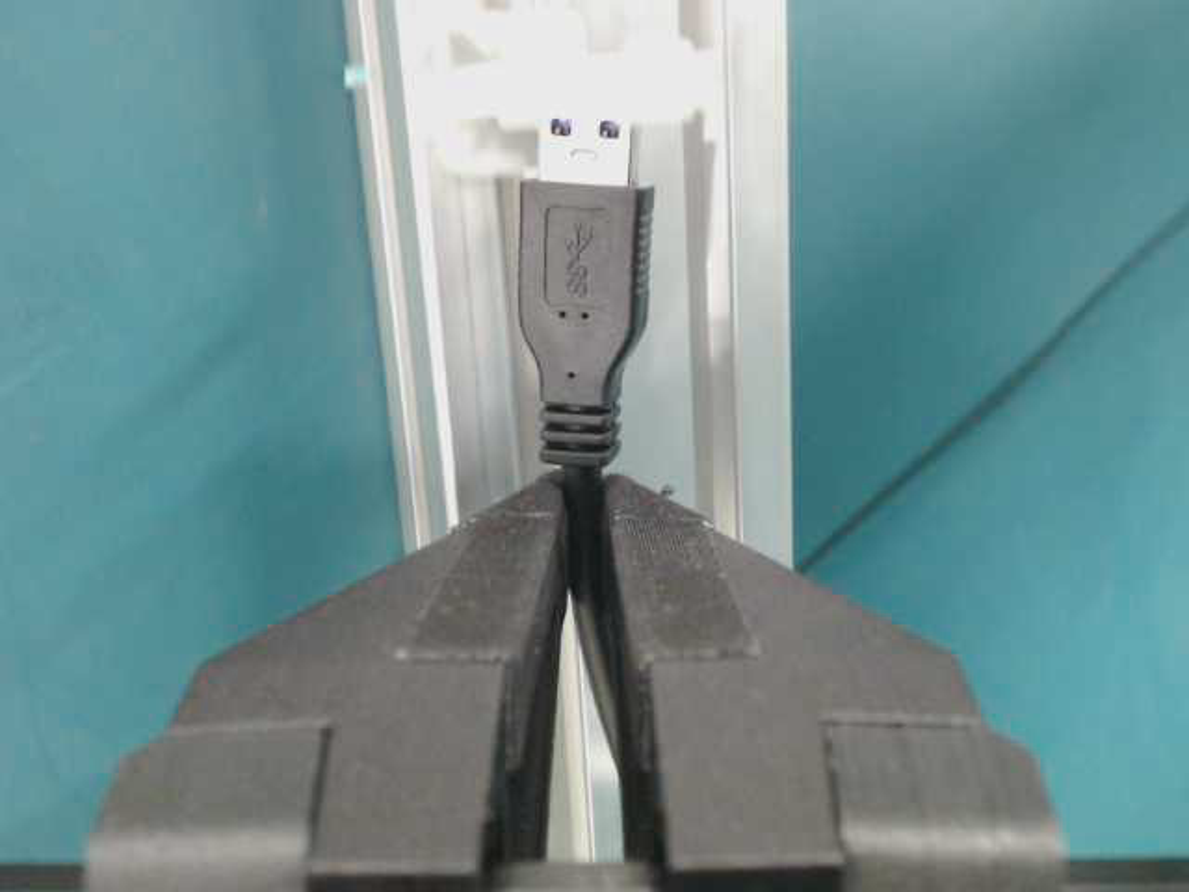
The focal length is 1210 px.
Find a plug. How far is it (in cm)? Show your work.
Pixel: (584, 214)
Edges: (579, 465), (588, 119)
Apparent size = sqrt((588 - 579)^2 + (465 - 119)^2) = 346 px
Physical size ≈ 4.3 cm
Depth = focal length * physical size / apparent size = 1210 * 4.3 / 346 = 15.0 cm
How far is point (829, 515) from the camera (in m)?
0.24
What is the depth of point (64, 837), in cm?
19.1
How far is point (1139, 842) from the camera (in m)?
0.31
